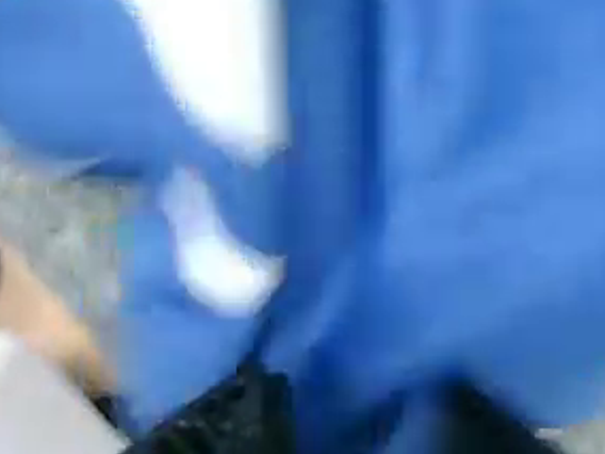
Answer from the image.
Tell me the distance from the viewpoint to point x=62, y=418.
17.9 centimeters.
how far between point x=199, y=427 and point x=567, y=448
10.8 centimeters.
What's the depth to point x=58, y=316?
20.0 centimeters.
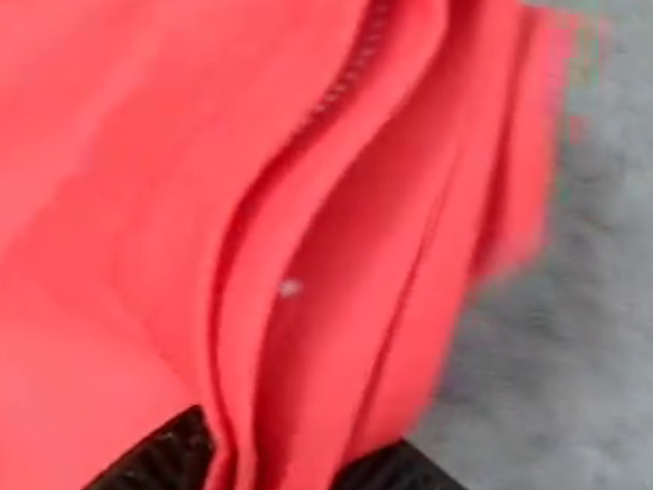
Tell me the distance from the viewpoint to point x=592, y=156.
19.8 centimeters.
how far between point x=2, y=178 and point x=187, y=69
4.3 centimeters.
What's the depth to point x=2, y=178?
16.5 centimeters.
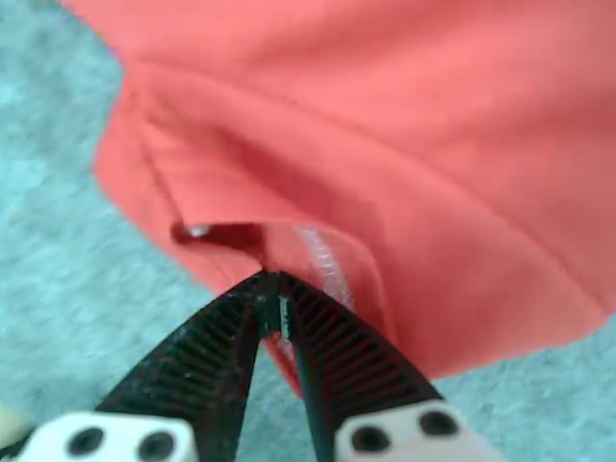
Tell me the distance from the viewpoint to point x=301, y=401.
15.1 centimeters.
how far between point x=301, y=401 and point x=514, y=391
7.6 centimeters.
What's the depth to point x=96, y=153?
11.4 centimeters.
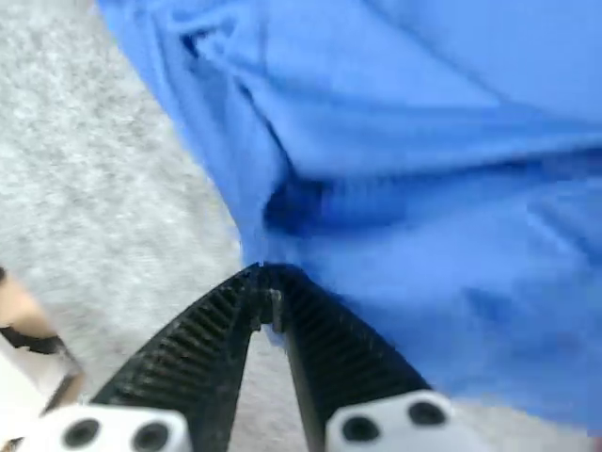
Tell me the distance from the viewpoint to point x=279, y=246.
13.7 centimeters.
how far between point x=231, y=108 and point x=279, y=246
4.5 centimeters.
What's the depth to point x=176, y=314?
17.2 centimeters.
